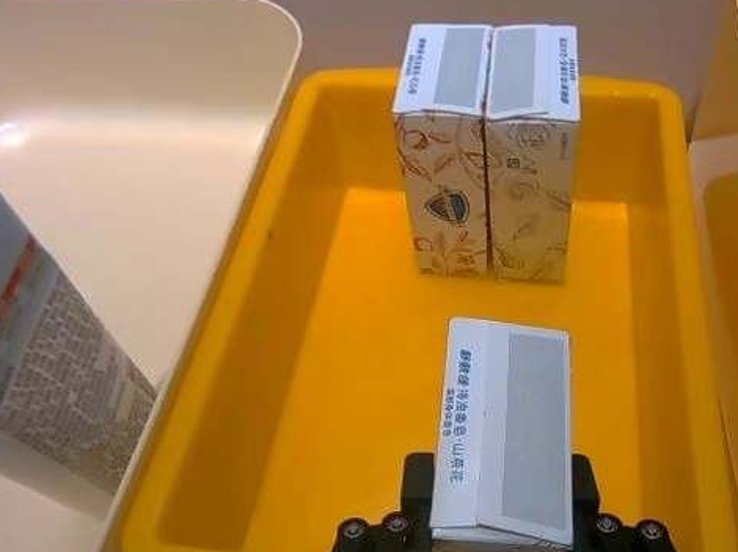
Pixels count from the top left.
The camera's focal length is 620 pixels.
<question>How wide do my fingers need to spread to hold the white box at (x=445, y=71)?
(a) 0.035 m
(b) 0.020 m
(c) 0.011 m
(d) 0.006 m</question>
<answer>a</answer>
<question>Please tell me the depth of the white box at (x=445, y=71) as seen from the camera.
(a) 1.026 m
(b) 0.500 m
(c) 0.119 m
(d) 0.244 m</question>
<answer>d</answer>
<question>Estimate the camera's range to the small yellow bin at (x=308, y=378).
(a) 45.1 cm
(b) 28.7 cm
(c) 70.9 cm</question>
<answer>b</answer>
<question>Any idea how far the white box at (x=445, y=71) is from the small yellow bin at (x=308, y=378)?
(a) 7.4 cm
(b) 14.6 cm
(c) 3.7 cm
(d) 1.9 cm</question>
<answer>b</answer>
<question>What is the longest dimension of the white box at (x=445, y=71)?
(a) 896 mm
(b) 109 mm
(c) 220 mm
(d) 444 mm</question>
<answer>b</answer>
